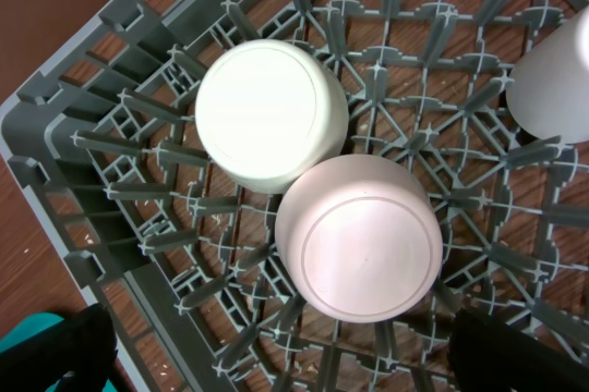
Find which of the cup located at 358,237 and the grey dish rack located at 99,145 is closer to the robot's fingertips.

The cup.

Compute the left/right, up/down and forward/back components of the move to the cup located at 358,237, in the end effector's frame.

Right by 46 mm / down by 43 mm / forward by 115 mm.

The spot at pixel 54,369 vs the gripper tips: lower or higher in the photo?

Lower.

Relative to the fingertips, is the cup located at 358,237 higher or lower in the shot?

Higher.

